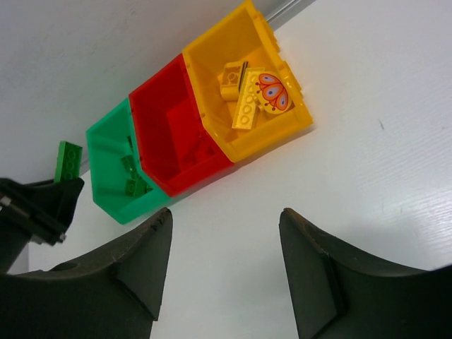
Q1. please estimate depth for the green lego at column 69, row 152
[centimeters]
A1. 36.7 centimeters

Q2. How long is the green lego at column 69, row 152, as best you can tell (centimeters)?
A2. 5.0 centimeters

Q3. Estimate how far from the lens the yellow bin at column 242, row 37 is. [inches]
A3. 16.0 inches

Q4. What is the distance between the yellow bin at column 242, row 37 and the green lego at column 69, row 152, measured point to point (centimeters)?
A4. 29.2 centimeters

